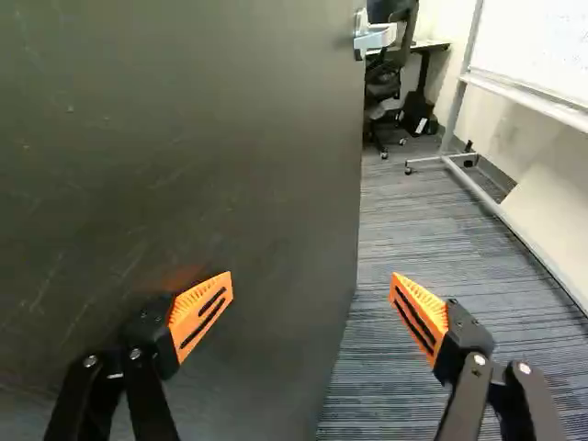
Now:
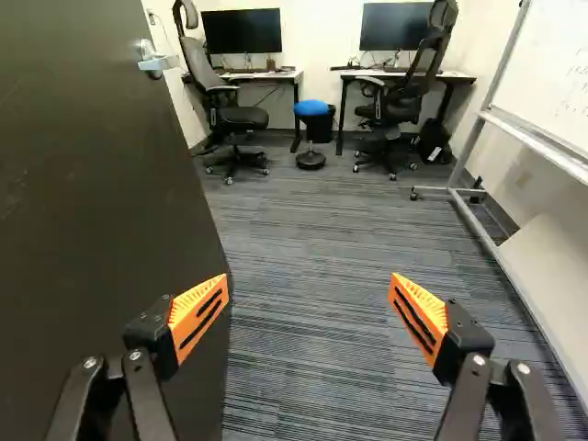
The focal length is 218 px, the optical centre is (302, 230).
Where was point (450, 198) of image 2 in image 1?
[445, 166]
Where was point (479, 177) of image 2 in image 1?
[468, 141]
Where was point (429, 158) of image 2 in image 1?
[416, 131]
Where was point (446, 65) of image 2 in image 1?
[418, 36]
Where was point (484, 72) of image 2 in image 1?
[457, 35]
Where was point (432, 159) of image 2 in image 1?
[419, 131]
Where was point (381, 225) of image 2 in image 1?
[382, 204]
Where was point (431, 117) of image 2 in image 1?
[411, 89]
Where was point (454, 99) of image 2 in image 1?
[431, 68]
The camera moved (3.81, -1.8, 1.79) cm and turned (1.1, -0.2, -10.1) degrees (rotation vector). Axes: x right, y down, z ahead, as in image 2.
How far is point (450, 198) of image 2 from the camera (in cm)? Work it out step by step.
In image 1: (445, 166)
Lens distortion: small
Without the rotation = (445, 166) rotated by (-1.1, 0.2, 10.1) degrees = (454, 196)
Parallax in x = 454 - 450 = 4 px, too small to triangulate
Depth: about 183.1 cm
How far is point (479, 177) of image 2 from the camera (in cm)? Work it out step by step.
In image 1: (468, 141)
Lens distortion: small
Without the rotation = (468, 141) rotated by (-1.1, 0.2, 10.1) degrees = (481, 176)
Parallax in x = 481 - 479 = 2 px, too small to triangulate
Depth: about 183.6 cm
